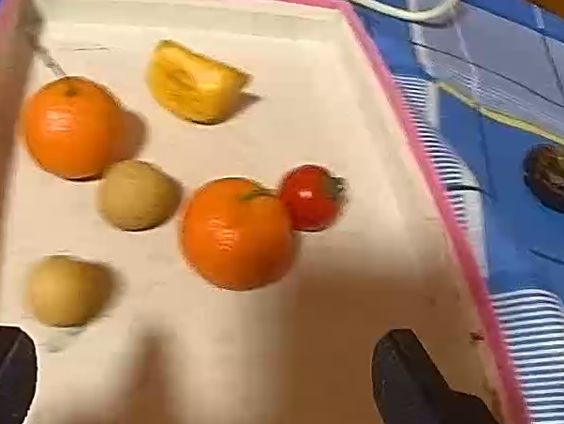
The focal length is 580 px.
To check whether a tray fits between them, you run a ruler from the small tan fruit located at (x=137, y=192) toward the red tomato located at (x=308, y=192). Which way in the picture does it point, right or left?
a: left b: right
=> b
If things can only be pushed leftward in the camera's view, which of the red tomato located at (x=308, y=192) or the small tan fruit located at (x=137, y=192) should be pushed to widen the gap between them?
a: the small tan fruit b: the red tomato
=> a
